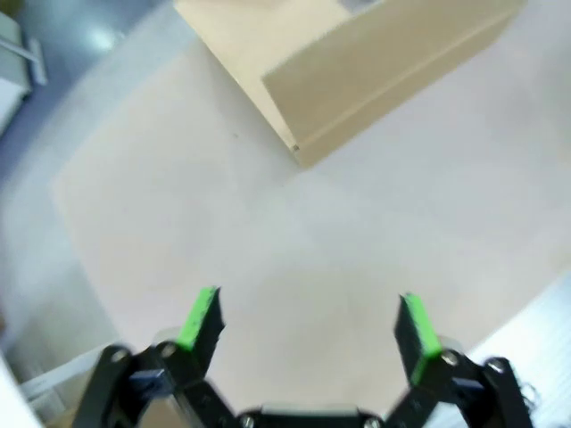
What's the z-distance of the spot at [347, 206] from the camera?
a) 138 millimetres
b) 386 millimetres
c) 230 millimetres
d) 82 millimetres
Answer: b
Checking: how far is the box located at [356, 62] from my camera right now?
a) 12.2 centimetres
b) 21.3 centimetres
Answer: b
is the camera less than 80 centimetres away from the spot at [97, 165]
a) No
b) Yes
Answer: b
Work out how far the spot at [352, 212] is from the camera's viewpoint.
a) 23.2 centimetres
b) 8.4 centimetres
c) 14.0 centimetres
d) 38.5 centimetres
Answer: d
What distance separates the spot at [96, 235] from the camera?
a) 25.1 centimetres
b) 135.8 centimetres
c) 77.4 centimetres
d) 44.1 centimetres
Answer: d
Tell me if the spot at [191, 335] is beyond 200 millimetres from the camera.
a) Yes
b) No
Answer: b
